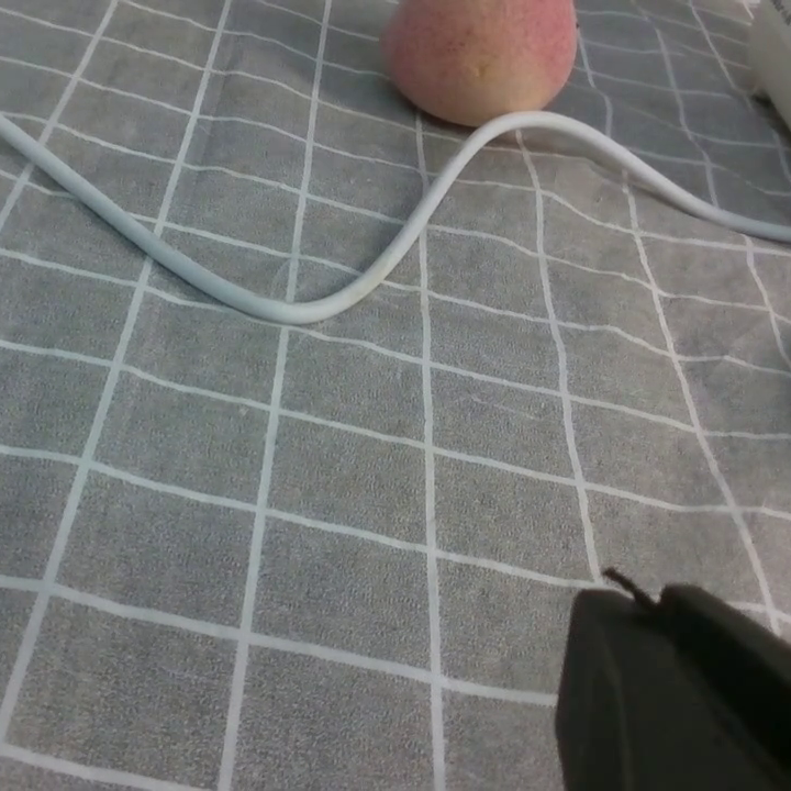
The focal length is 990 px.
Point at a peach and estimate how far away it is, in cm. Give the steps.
Pixel: (479, 55)
Opposite edges: (386, 63), (574, 63)
Size in the image = 574 − 386 = 188 px
True size ≈ 7.6 cm
Depth = focal length × true size / size in the image = 990 × 7.6 / 188 = 40.0 cm
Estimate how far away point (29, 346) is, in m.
0.271
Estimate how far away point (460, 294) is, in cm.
35.7
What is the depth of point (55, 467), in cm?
24.5
